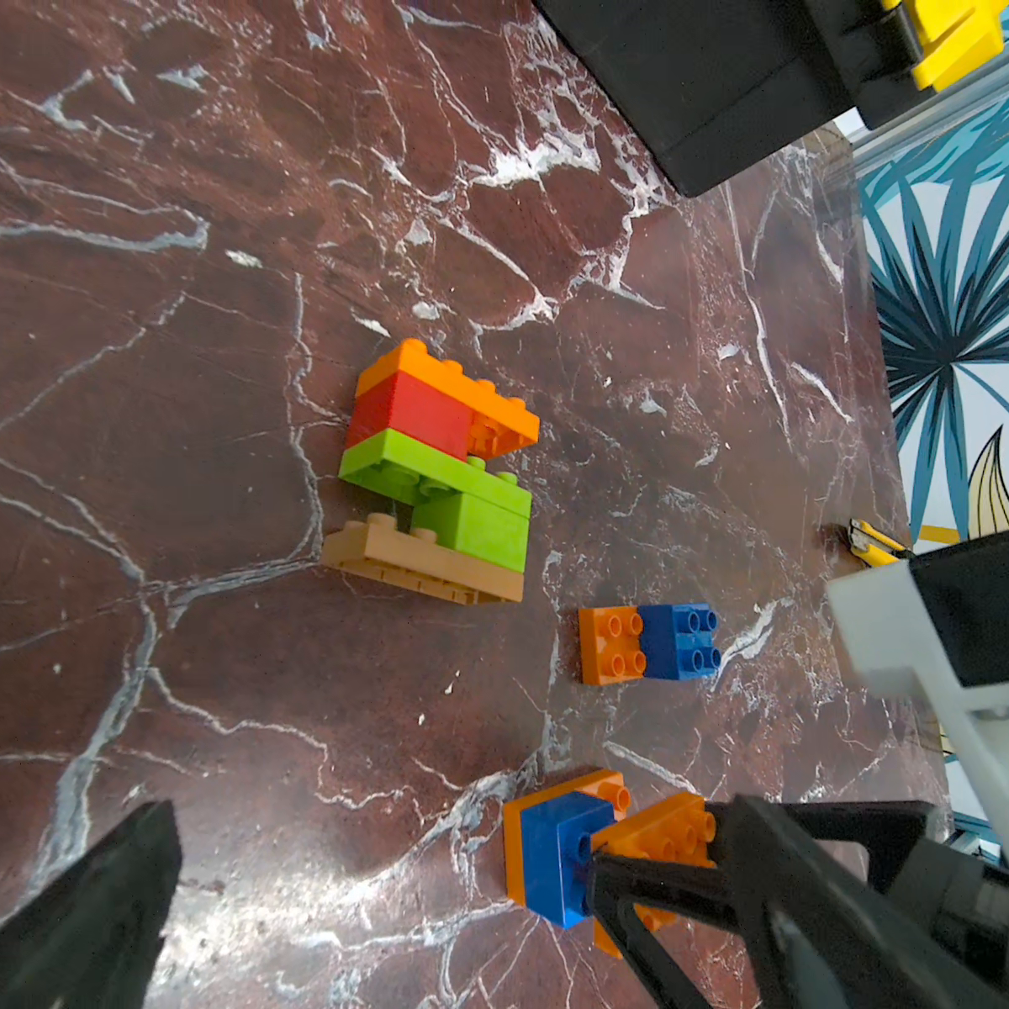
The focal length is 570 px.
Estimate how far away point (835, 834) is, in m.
0.19
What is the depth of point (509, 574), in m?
0.20
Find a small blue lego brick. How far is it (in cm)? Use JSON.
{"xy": [678, 628], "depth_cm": 25.9}
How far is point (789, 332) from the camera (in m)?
0.47
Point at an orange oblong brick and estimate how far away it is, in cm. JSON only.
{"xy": [611, 625], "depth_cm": 25.7}
